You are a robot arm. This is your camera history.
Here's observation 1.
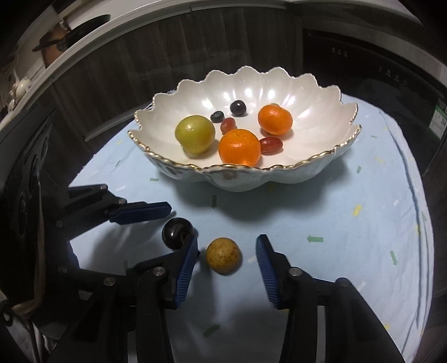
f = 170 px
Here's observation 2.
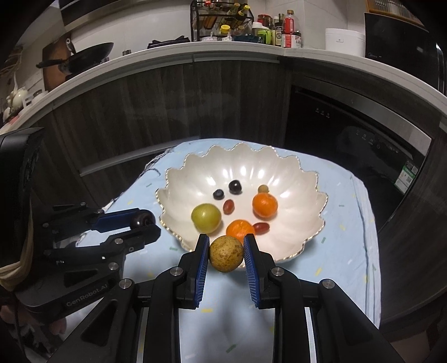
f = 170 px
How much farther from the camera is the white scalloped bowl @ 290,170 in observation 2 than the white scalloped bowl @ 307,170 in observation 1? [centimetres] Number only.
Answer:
22.5
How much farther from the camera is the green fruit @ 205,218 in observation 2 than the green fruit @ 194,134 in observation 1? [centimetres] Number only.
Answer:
7.6
